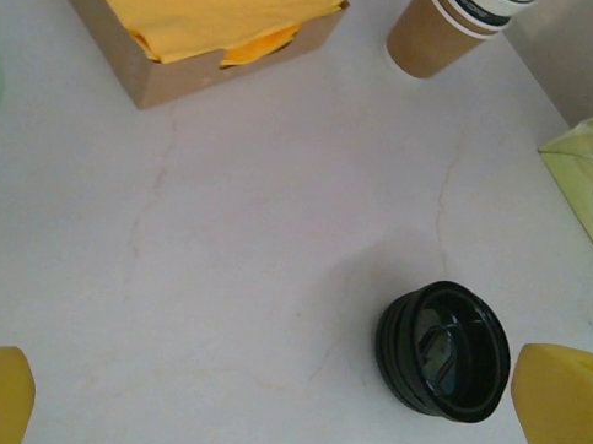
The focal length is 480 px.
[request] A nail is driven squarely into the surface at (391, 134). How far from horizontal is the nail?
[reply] 90°
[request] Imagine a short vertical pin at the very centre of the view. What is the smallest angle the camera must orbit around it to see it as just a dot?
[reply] 34°
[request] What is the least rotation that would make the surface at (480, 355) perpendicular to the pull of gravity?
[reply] 75°
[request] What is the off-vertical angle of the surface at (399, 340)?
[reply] 18°
